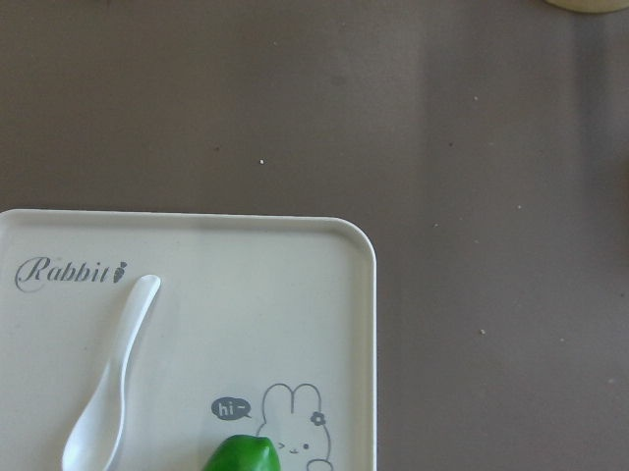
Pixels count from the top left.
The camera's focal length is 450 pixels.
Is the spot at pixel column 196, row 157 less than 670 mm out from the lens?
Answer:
Yes
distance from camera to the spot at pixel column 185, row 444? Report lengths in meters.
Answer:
~0.328 m
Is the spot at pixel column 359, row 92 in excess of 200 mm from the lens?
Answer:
Yes
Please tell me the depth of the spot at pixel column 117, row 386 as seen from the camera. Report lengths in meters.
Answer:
~0.336 m
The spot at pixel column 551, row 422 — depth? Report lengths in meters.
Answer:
~0.323 m
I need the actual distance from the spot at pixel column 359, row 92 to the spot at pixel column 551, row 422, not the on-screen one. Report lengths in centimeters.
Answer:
~28.6 cm
